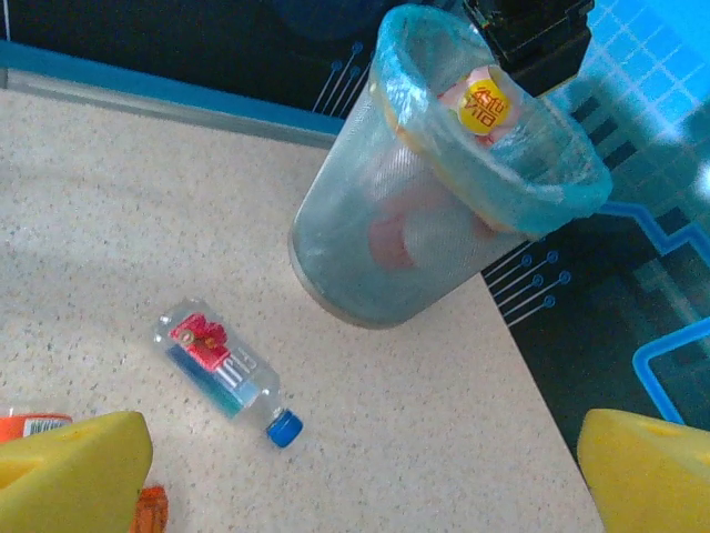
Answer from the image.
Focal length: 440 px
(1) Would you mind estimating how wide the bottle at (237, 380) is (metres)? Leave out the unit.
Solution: 0.056
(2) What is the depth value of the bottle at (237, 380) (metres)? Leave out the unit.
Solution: 0.379
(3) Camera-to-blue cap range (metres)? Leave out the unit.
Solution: 0.390
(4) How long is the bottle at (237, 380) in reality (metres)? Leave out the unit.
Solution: 0.160
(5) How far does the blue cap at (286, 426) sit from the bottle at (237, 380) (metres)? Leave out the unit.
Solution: 0.062
